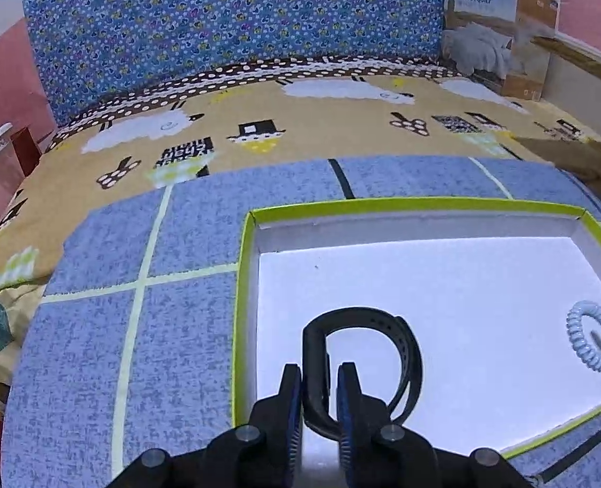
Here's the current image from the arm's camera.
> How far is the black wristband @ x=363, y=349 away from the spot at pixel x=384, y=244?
0.081m
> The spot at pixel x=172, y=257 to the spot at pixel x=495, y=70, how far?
1.270m
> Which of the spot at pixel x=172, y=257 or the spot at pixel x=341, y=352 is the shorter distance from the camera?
the spot at pixel x=341, y=352
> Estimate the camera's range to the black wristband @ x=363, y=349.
0.144m
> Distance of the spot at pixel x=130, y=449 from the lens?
0.109m
